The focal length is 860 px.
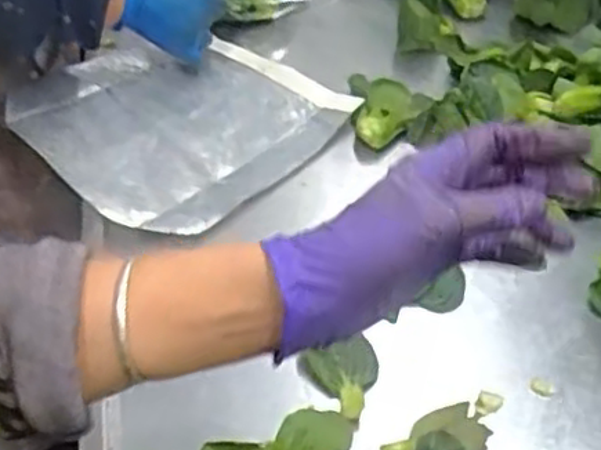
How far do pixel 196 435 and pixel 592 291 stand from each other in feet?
1.23

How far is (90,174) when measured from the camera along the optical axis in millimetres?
839

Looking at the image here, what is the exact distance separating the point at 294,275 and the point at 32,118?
1.845 feet

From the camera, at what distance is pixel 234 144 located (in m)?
0.92

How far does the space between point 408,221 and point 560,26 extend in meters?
0.80

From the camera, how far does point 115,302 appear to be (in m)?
0.42

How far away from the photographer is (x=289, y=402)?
2.218 ft

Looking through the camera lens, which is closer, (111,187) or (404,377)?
(404,377)

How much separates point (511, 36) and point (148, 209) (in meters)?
0.57

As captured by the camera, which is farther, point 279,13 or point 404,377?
point 279,13

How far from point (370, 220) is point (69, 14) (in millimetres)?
542

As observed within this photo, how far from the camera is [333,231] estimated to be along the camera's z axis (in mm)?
407

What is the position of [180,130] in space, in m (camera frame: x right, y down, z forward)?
(-0.127, -0.100, 0.920)

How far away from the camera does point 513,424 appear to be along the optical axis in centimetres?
67.3

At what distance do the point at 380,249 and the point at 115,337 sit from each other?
0.439ft

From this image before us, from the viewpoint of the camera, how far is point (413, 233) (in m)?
0.40

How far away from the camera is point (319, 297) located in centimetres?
40.1

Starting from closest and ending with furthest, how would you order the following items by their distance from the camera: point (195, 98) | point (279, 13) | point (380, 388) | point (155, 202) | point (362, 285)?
point (362, 285), point (380, 388), point (155, 202), point (195, 98), point (279, 13)

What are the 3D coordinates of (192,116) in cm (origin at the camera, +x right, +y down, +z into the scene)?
(-11.5, -11.6, 93.1)

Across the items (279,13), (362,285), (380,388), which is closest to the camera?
(362,285)

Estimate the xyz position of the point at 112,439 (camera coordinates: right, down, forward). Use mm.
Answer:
(-141, 161, 643)

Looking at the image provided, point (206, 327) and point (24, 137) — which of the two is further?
point (24, 137)

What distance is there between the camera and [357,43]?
1101 millimetres
